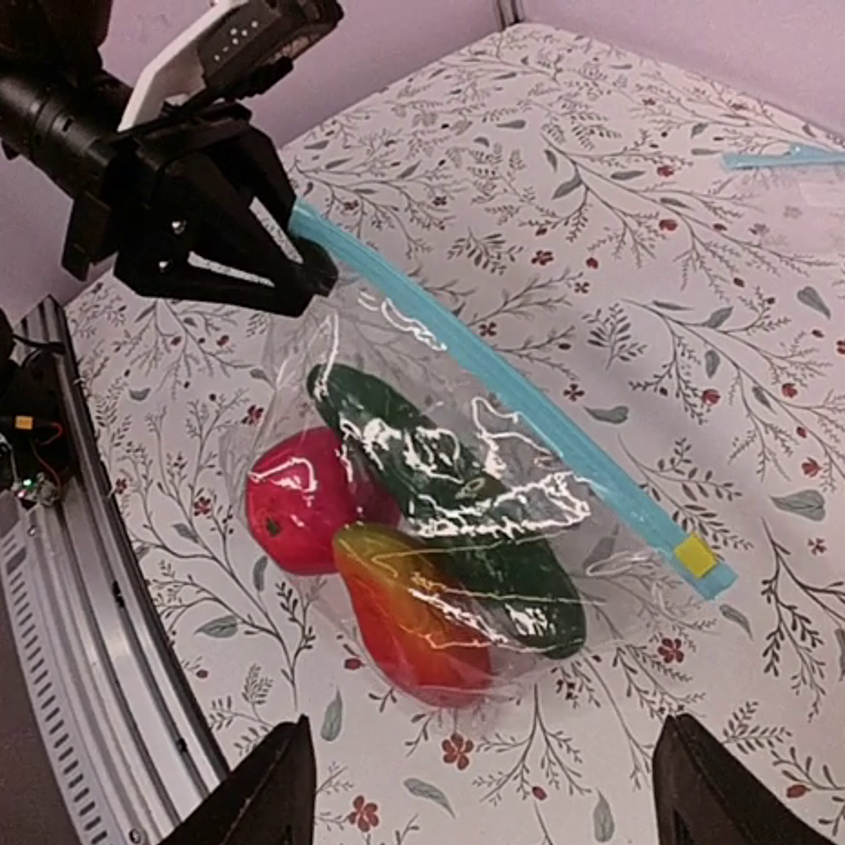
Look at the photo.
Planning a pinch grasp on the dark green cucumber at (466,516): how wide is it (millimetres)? 40 millimetres
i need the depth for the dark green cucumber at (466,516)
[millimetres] 247 millimetres
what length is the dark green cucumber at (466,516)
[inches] 6 inches
